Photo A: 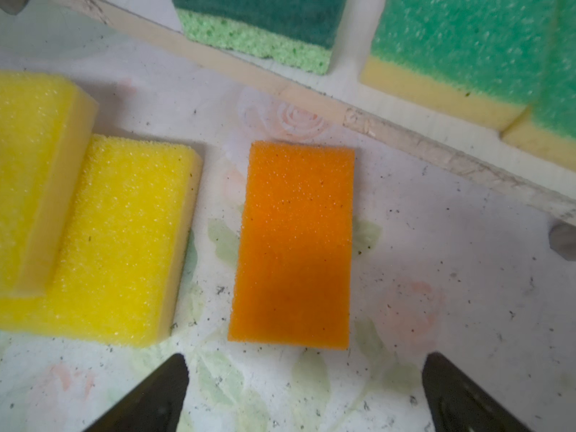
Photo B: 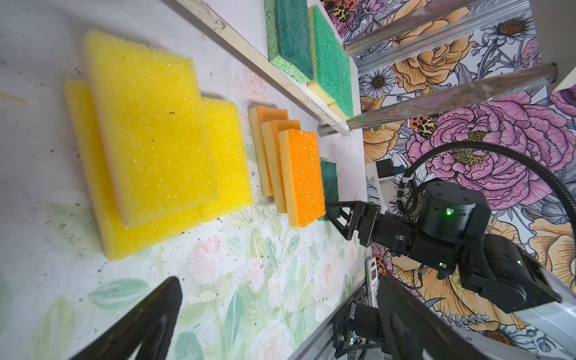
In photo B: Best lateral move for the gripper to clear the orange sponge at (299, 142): left.
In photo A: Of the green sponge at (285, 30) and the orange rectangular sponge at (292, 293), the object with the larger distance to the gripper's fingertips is the green sponge.
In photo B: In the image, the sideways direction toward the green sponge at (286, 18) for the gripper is right.
